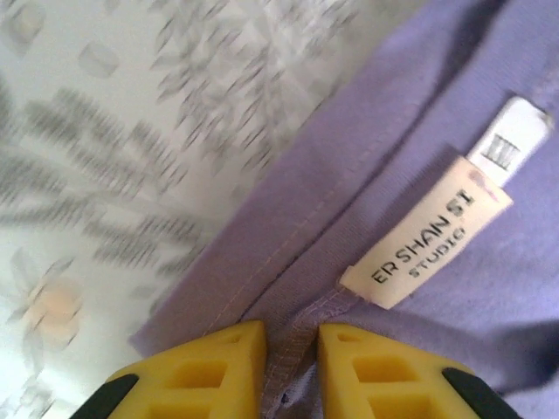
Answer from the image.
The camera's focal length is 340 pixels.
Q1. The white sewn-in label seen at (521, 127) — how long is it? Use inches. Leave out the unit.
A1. 0.8

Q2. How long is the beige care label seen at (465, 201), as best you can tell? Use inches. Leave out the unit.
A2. 1.7

